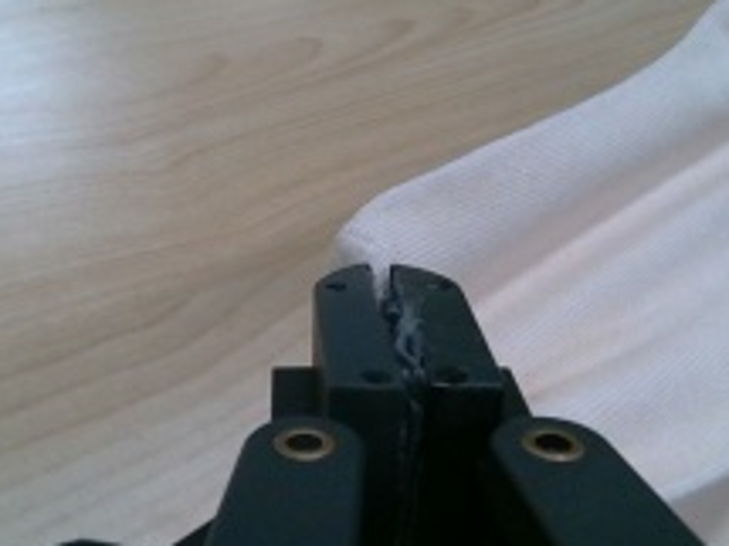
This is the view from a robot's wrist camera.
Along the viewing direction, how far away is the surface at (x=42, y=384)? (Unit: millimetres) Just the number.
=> 166
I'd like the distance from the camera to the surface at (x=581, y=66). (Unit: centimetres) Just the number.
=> 33.5
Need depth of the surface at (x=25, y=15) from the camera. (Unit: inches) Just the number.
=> 10.1
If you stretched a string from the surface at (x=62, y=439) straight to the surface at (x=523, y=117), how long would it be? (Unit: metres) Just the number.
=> 0.212
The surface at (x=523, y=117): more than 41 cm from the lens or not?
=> No.
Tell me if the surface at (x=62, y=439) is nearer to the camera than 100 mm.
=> No.
